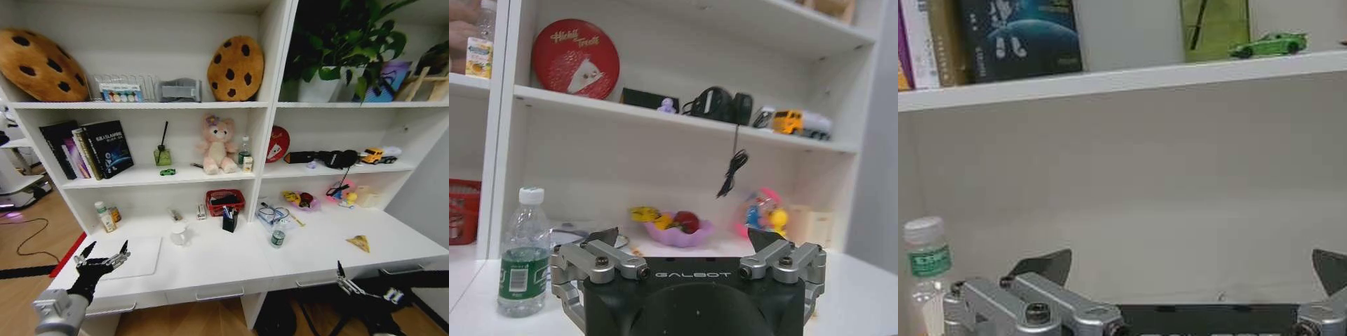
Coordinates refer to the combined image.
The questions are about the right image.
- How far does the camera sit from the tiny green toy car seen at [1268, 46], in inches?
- Close to 20.8 in.
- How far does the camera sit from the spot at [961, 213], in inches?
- Close to 30.9 in.
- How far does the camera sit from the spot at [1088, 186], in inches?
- Close to 29.9 in.
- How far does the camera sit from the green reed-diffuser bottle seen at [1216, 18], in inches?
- Close to 25.9 in.
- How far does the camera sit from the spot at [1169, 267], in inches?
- Close to 30.5 in.
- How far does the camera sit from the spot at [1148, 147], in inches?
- Close to 29.1 in.
